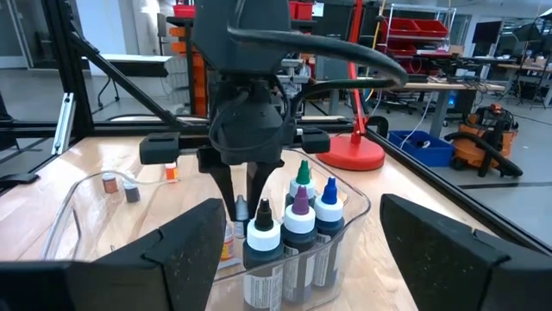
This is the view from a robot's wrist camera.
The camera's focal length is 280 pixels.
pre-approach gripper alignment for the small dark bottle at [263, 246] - Left 0.9 inches, down 3.5 inches.
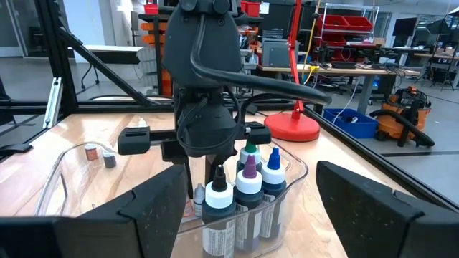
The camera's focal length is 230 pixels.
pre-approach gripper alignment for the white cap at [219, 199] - Left 0.9 inches, down 3.3 inches.
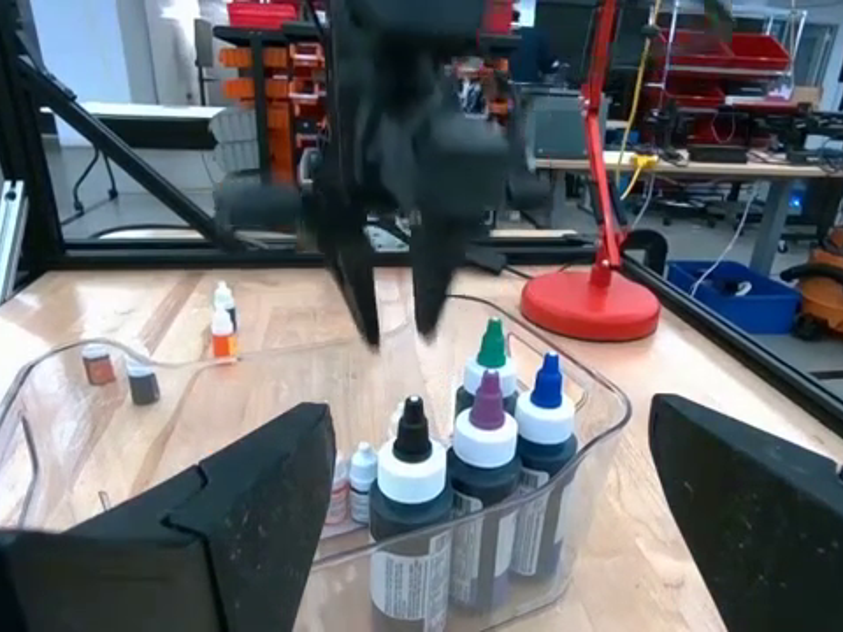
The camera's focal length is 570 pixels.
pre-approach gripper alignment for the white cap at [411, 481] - Left 0.9 inches, down 3.2 inches.
